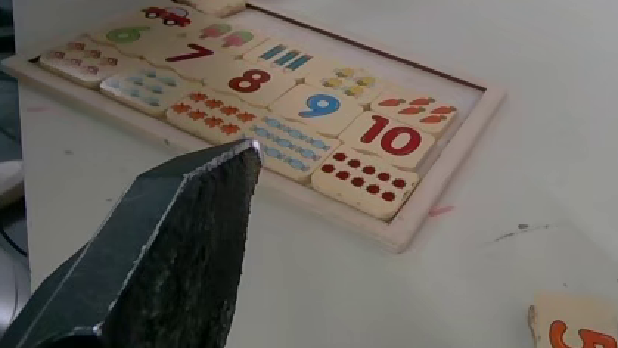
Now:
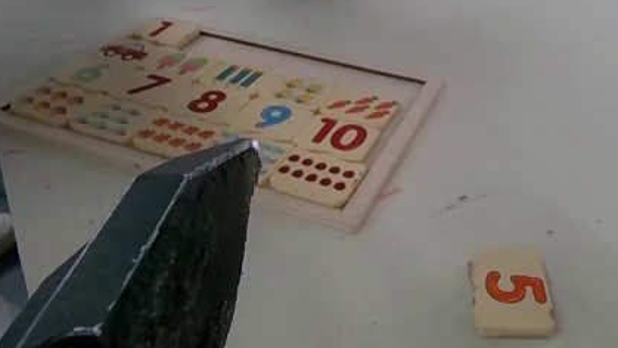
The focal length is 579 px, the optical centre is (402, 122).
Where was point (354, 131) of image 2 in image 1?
[407, 135]
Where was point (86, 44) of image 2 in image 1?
[127, 3]
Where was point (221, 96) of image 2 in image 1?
[265, 77]
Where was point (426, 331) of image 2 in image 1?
out of view
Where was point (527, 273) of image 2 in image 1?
[597, 328]
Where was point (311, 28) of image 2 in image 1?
[366, 16]
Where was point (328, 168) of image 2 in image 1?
[376, 174]
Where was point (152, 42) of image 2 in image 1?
[195, 8]
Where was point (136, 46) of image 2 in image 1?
[179, 11]
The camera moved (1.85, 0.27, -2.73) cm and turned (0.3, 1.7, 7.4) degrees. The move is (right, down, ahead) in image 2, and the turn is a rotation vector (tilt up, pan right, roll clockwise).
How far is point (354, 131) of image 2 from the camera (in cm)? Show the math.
In image 1: (407, 135)
Lens distortion: small
With the camera's turn undone = (407, 135) rotated by (-0.3, -1.7, -7.4) degrees = (392, 138)
Shift in x = 392 - 354 = 38 px
Pixels from centre = 392 - 402 = -10 px
Depth = (focal length × move right - pixels from centre × move ahead) / shift = (579 × 1.85 - (-10) × (-2.73)) / 38 = (1071.15 - 27.3) / 38 = 1043.85 / 38 = 27.5 cm
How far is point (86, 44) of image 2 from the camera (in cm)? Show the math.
In image 1: (127, 3)
Lens distortion: small
With the camera's turn undone = (127, 3) rotated by (-0.3, -1.7, -7.4) degrees = (93, 42)
Shift in x = 93 - 86 = 7 px, too small to triangulate
Estimated depth ≈ 34.7 cm
